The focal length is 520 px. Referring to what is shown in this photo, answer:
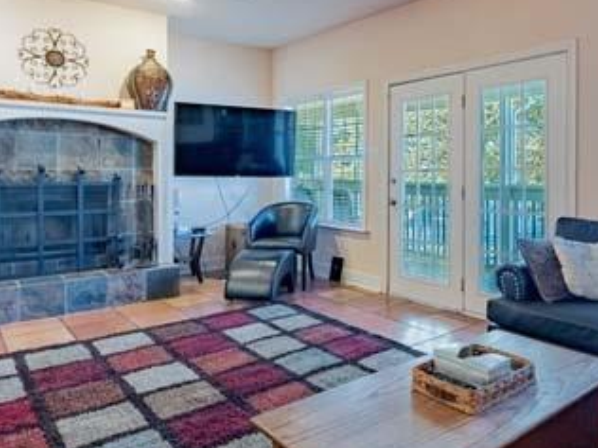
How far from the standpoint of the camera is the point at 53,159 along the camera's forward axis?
4880 millimetres

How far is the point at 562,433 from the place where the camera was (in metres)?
1.70

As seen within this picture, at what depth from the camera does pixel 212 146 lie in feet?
17.7

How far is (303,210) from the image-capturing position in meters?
5.38

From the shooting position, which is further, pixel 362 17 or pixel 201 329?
pixel 362 17

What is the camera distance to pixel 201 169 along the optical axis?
17.7 feet

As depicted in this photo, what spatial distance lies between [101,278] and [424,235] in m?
2.78

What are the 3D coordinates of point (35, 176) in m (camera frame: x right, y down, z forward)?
(-2.18, -0.43, 4.80)

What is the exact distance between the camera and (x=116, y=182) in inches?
202

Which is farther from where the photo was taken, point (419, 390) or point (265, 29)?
point (265, 29)

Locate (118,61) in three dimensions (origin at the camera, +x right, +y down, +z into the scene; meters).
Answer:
(-1.63, -1.53, 5.04)

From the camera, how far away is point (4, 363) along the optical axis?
346 centimetres

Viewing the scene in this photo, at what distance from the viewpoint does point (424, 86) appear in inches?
172

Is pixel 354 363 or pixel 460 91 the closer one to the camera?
pixel 354 363

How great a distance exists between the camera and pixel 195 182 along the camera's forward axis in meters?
6.15

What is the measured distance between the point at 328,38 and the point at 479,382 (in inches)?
183

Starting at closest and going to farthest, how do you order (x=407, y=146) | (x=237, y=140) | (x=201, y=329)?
(x=201, y=329) → (x=407, y=146) → (x=237, y=140)

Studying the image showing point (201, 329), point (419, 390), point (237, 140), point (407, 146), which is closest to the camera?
point (419, 390)

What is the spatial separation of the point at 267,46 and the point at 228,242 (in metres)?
2.42

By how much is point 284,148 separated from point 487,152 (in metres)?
2.46

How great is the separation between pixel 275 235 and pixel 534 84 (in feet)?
9.79

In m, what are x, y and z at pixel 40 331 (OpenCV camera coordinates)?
(-1.79, 0.74, 4.13)

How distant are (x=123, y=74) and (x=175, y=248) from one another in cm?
181
